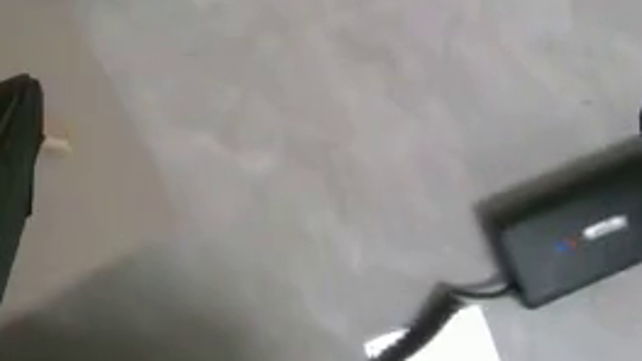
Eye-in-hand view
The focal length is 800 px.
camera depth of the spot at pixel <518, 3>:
860 millimetres
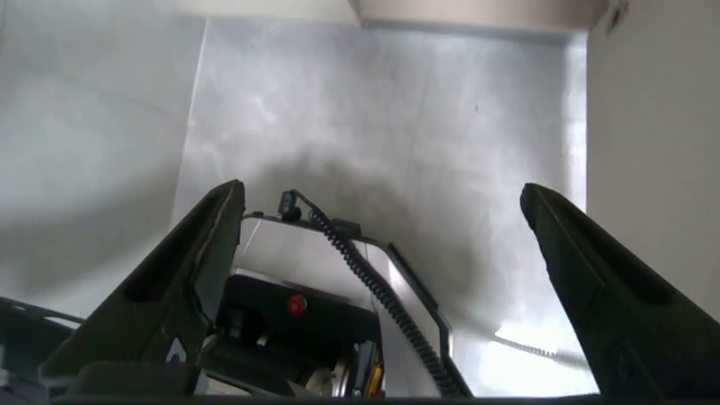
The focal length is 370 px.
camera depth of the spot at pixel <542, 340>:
735 millimetres
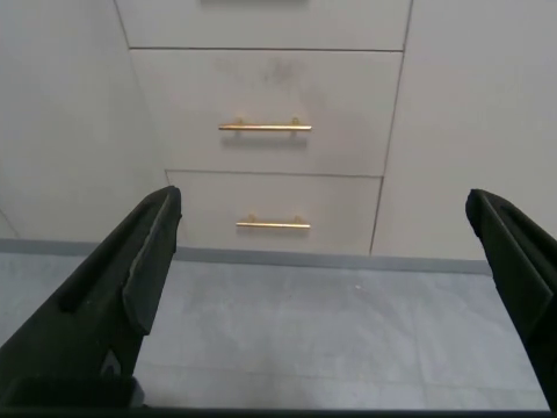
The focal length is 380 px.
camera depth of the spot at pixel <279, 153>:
666 millimetres
